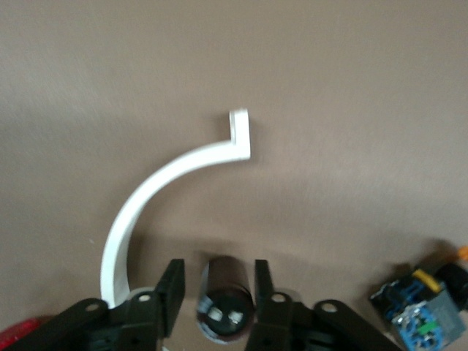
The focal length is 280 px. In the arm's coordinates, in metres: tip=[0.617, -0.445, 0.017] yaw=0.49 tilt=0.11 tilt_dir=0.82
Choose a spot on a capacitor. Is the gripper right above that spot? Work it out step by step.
Capacitor: at (227, 292)
Where the gripper would land: (218, 285)
Offset right in the picture ≈ 0.003 m
Offset up in the picture ≈ 0.010 m, ignoring height (the point only appears below the landing spot because of the viewpoint)
Picture right, in the arm's axes = (cos(yaw), sin(yaw)) = (cos(0.49), sin(0.49)) = (0.882, 0.471)
Picture up, in the arm's axes = (-sin(yaw), cos(yaw)) = (-0.471, 0.882)
Move = offset right × picture right + offset up × picture up = 0.003 × (0.882, 0.471) + 0.010 × (-0.471, 0.882) = (-0.002, 0.010) m
Target = tip + move = (0.617, -0.445) + (-0.002, 0.010) = (0.615, -0.435) m
Length of the move = √((-0.002)² + 0.010²) = 0.010 m
Lined up (within 0.02 m)? 0.010 < 0.02, so yes
